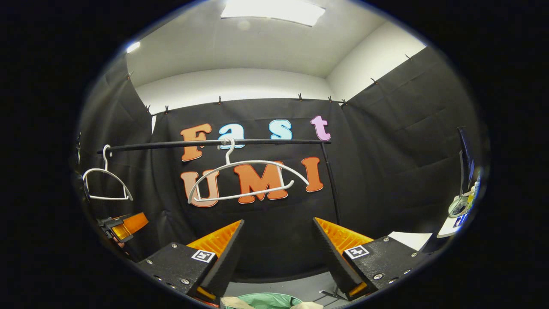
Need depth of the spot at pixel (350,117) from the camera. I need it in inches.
55.5 in
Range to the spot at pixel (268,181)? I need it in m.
1.006 m
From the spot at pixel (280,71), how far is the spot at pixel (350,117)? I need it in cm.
183.4 cm
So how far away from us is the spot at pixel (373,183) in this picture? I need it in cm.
108.7 cm
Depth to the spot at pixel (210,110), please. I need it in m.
1.106 m
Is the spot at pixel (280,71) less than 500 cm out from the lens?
Yep
